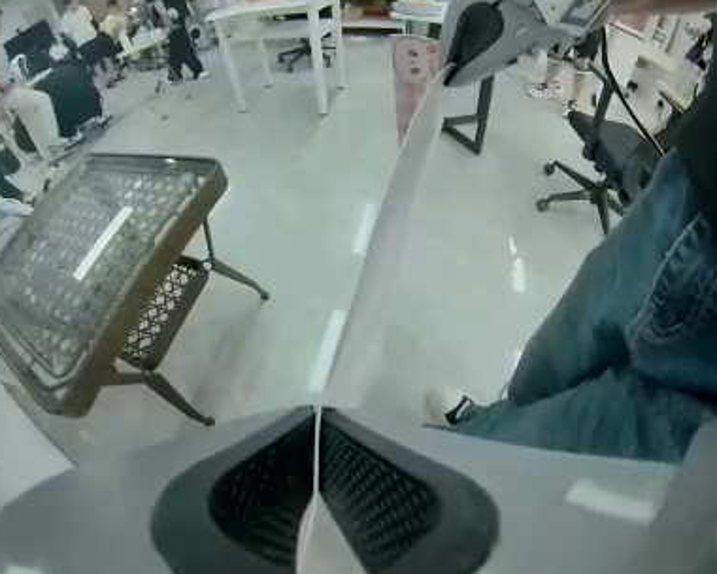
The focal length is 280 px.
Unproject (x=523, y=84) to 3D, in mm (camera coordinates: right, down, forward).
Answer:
(1678, -1911, 2270)

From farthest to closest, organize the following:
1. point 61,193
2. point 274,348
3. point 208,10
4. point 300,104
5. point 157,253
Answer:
point 208,10 > point 300,104 > point 274,348 > point 61,193 > point 157,253

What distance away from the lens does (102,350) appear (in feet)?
1.236

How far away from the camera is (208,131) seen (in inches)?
70.41

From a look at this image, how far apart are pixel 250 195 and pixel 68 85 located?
8.846ft

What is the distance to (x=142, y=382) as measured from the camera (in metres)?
0.594

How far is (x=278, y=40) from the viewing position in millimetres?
2885

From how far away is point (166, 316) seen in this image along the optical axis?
2.406ft

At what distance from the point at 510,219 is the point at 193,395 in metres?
1.624

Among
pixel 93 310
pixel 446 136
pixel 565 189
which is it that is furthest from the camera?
pixel 446 136

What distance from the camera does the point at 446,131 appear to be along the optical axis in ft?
5.665

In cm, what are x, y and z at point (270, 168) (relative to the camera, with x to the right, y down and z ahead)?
(-50.3, -69.8, 153.6)

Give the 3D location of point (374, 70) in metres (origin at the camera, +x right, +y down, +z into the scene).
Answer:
(0.215, -2.014, 2.284)

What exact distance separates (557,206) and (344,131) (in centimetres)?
136.6

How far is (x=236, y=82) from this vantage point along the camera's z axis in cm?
171.5

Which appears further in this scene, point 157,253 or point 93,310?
point 157,253

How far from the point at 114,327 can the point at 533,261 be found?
1517mm

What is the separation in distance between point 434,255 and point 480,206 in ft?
1.388

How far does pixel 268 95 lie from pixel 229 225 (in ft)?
4.996

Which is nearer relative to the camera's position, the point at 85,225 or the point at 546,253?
the point at 85,225

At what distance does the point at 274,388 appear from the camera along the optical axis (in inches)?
38.00

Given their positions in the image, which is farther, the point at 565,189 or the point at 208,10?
the point at 208,10

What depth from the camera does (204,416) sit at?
35.01 inches
